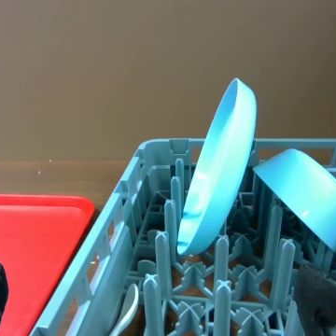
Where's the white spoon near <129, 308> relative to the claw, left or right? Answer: left
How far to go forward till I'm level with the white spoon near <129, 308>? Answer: 5.1 in
